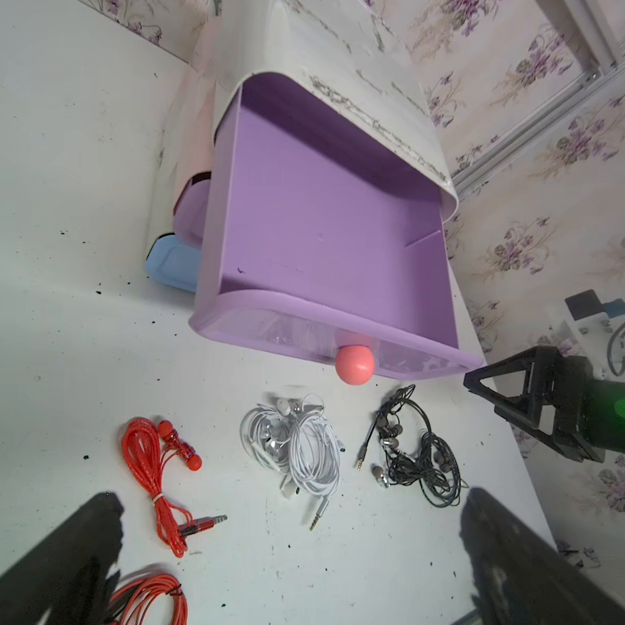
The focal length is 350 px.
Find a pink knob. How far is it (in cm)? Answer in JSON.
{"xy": [355, 359], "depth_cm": 20.5}
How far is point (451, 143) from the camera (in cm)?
79.5
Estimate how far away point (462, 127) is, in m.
0.762
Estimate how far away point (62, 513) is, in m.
0.235
